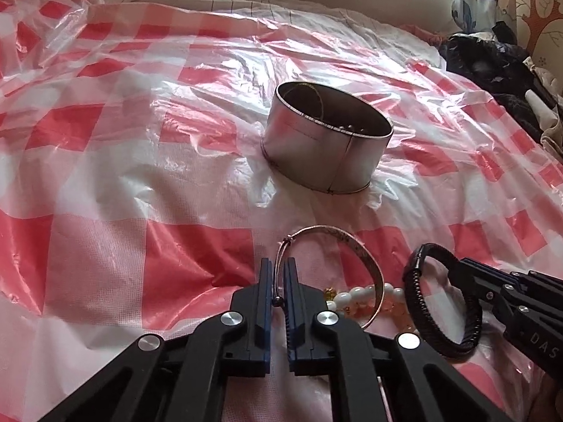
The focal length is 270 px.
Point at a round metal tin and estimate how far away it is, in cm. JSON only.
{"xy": [325, 136], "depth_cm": 16.2}
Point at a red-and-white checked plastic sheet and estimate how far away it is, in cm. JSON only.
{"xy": [102, 177], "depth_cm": 12.9}
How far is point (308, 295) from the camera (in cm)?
9.4
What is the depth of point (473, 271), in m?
0.133
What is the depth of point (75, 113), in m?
0.159
